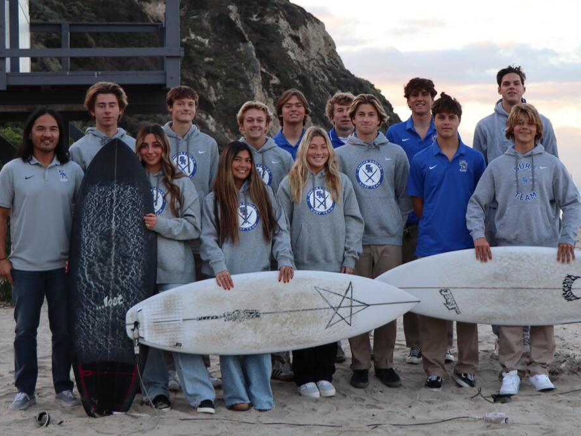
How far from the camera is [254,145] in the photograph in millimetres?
4479

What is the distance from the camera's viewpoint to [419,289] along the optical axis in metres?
4.30

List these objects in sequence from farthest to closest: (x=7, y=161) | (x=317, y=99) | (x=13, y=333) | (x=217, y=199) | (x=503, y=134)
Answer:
(x=317, y=99), (x=7, y=161), (x=13, y=333), (x=503, y=134), (x=217, y=199)

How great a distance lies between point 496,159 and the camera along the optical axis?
419 centimetres

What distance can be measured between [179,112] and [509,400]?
2462mm

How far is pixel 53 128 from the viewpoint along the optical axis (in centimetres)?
379

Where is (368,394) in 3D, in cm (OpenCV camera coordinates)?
(45, 100, 416)

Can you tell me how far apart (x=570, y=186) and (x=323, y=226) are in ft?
4.65

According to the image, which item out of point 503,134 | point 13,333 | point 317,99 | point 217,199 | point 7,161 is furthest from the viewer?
point 317,99

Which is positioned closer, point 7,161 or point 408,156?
point 408,156

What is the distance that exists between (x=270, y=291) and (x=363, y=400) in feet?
2.61

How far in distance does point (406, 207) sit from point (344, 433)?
1.52m

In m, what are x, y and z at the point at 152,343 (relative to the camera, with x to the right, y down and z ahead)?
(-0.72, 0.66, 3.84)

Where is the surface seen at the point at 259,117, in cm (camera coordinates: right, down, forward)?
(-19, -60, 440)

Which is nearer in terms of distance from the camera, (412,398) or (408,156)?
(412,398)

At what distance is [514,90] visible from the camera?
4.74m

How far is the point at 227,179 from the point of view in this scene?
398 centimetres

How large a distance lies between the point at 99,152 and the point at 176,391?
143 centimetres

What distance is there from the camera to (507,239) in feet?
14.0

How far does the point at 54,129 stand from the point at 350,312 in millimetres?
1878

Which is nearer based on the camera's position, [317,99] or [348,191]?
[348,191]

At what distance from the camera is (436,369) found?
169 inches

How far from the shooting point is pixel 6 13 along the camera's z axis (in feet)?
24.5
